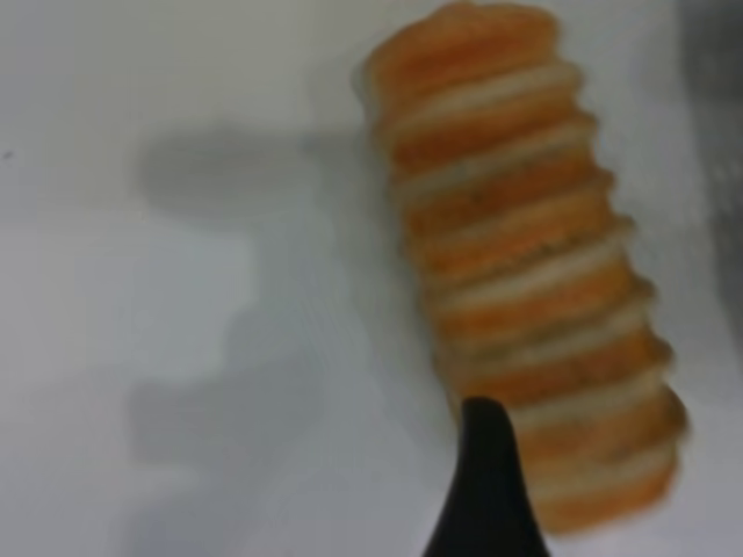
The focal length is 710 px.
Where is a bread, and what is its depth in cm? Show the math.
Position in the image: (535, 298)
Edge pixels: (422, 296), (633, 229)
Size in pixels = √((633 - 422)² + (296 - 229)²) = 221 px
Actual size ≈ 6.2 cm
Distance = focal length · actual size / size in pixels = 710 · 6.2 / 221 = 19.9 cm
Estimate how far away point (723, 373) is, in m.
0.241
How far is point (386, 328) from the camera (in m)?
0.225
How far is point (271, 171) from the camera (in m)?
0.218
